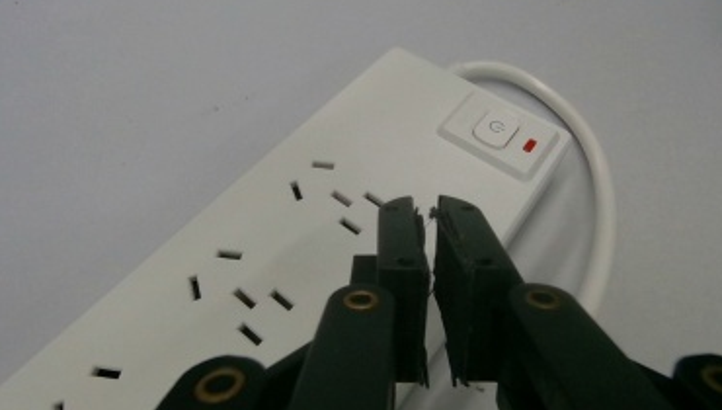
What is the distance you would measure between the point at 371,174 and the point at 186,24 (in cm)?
15.9

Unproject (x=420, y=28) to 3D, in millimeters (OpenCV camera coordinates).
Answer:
(33, -96, 229)

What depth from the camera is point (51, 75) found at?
217 mm

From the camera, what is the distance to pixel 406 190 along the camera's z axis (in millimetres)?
144

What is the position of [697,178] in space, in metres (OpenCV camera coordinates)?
(0.143, -0.011, 0.172)

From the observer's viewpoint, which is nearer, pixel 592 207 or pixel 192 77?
pixel 592 207

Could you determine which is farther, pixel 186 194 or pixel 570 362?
pixel 186 194

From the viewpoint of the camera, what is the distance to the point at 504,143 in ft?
0.49

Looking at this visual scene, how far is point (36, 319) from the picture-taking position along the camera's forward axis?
150 millimetres

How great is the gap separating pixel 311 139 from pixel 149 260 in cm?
6.7

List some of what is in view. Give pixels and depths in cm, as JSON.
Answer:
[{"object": "switch", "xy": [494, 129], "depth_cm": 15.4}]

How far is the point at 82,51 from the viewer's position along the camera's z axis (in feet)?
0.74

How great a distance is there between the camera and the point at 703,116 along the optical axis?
191 millimetres

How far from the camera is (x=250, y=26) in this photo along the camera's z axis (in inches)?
9.17

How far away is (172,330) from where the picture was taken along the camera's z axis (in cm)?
12.1

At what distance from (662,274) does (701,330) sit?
22mm

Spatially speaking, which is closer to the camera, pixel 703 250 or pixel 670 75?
pixel 703 250
